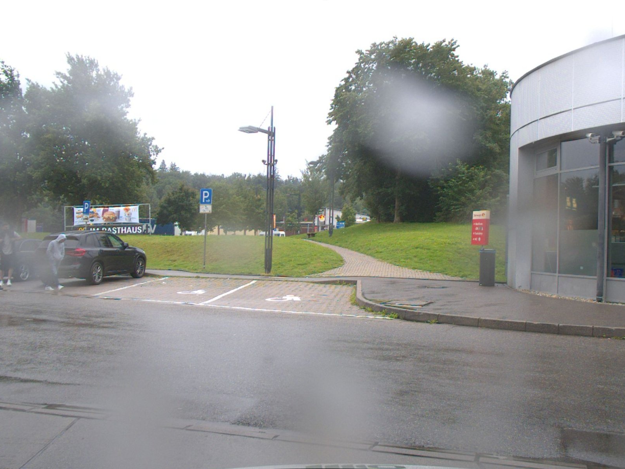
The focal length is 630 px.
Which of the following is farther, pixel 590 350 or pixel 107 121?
pixel 107 121

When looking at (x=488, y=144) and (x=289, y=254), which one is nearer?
(x=289, y=254)

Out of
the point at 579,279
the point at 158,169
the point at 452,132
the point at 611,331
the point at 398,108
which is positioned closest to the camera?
the point at 611,331

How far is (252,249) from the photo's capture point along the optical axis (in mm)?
28084

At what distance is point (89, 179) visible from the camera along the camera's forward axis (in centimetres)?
5012

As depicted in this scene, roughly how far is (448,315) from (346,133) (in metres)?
32.0

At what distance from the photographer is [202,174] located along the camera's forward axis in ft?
83.1

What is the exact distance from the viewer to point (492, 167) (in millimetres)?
42757

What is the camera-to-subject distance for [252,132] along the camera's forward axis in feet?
72.7

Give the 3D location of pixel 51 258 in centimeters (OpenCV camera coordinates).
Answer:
(-751, 66, 1832)

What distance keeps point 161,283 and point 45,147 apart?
37.0 meters

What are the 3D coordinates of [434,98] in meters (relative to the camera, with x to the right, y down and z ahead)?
(8.01, -8.46, 41.08)

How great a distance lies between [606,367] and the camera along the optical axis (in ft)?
24.6

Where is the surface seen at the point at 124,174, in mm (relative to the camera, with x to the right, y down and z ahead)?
(-15982, -4841, 53976)

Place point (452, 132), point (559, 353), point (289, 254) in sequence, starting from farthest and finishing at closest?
1. point (452, 132)
2. point (289, 254)
3. point (559, 353)

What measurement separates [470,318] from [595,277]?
16.6ft

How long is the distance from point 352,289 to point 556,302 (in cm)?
596

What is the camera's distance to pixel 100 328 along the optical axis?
34.6 ft

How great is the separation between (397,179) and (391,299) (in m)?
33.3

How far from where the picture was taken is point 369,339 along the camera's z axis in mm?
9356

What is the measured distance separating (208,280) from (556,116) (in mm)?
11952

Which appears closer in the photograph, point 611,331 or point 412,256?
point 611,331

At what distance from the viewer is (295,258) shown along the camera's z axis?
2600 centimetres
